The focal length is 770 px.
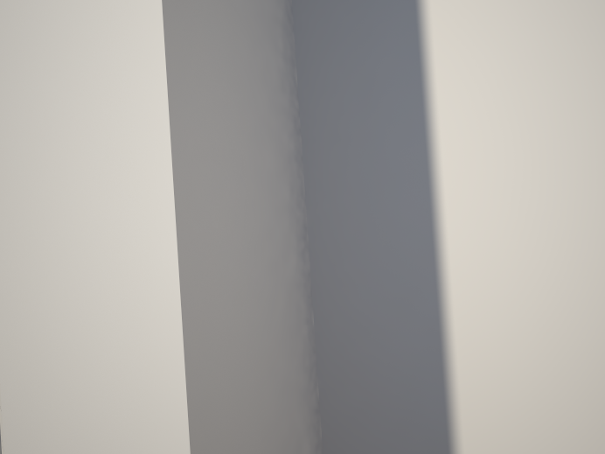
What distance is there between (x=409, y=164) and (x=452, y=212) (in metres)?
0.06

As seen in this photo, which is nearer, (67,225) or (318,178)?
(67,225)

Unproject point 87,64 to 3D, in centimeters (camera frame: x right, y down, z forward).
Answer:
(-17, -13, 63)

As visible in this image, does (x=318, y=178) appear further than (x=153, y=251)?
Yes

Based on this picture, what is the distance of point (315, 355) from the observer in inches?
30.1

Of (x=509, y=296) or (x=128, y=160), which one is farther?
(x=509, y=296)

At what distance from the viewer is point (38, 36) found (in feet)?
2.15

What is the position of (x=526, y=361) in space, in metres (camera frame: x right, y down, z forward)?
(0.19, 0.12, 0.67)

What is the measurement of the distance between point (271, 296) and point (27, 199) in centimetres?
23

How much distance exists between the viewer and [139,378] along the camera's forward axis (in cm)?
60

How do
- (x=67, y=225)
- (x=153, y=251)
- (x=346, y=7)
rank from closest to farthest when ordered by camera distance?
(x=153, y=251), (x=67, y=225), (x=346, y=7)

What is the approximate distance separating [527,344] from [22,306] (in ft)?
1.43

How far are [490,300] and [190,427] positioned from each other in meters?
0.28

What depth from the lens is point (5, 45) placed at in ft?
2.21

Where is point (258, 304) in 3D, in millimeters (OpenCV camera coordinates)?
(-39, 68, 680)

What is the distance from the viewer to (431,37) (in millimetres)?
706

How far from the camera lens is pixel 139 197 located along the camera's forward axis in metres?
0.60

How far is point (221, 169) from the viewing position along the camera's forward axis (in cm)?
65

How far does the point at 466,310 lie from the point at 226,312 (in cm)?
22

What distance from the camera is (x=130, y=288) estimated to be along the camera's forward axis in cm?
61

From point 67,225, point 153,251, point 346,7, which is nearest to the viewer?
point 153,251

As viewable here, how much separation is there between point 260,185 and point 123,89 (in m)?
0.15

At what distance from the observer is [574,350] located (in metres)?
0.65
